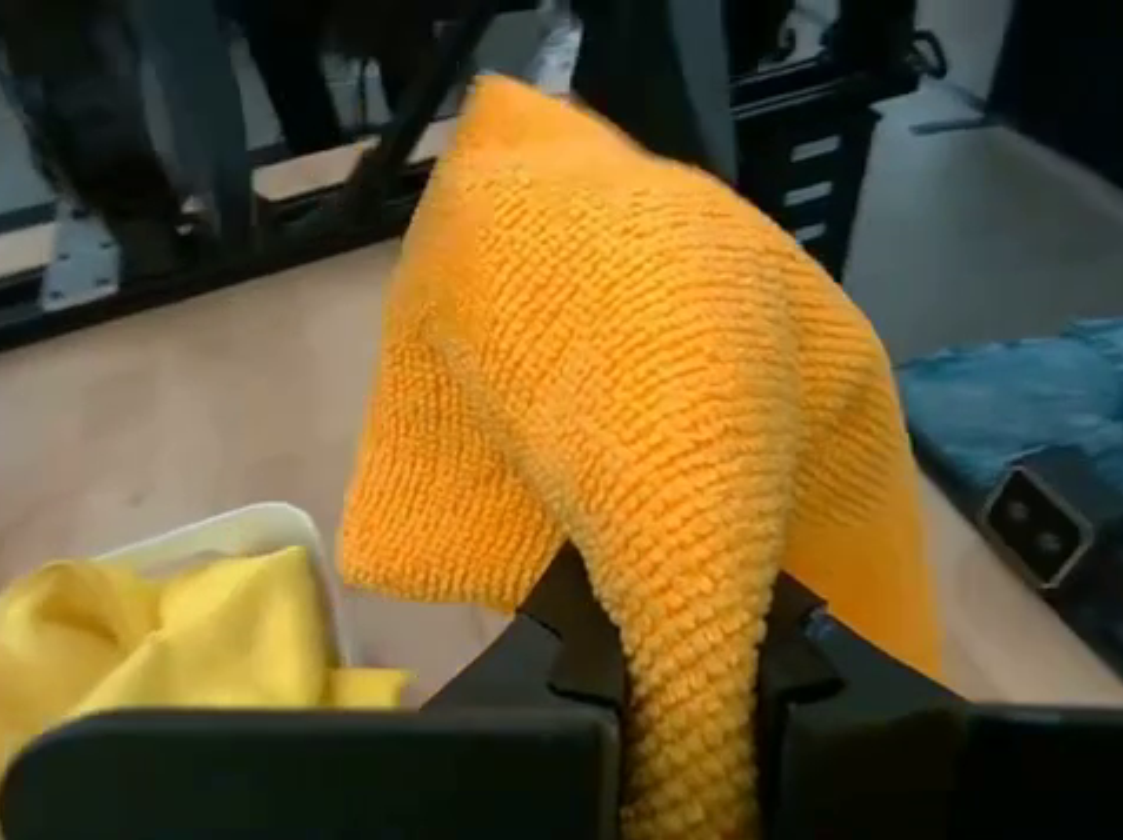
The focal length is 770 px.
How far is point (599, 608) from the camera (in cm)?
7.6
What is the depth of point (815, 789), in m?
0.05
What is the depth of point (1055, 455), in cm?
31.9
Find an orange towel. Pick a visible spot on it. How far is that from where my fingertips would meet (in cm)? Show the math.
Where the fingertips would meet: pixel (646, 565), depth ≈ 11.0 cm
Orange towel: pixel (688, 636), depth ≈ 7.2 cm
Ahead = object depth - fingertip depth = 7.2 - 11.0 = -3.8 cm
Right of the fingertips ≈ 0.1 cm
Down from the fingertips ≈ 0.0 cm
Straight-line distance = √(ahead² + right² + down²) = √((-3.8)² + 0.1² + 0.0²) = 3.8 cm
